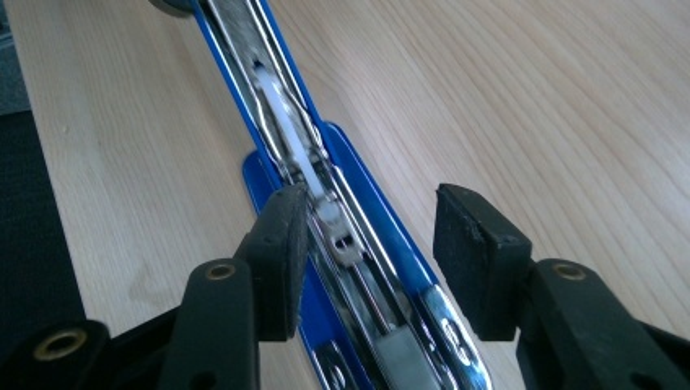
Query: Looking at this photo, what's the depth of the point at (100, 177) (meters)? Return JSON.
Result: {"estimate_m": 0.162}
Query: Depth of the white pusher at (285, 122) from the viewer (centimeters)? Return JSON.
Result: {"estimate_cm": 13.3}
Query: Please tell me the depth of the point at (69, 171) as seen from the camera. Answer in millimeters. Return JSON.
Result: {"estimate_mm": 163}
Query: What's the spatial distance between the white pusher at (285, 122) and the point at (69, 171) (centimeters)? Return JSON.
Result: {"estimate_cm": 11.1}
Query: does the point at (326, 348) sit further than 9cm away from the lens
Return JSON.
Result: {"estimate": true}
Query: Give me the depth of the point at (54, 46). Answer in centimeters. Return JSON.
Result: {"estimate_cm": 18.5}
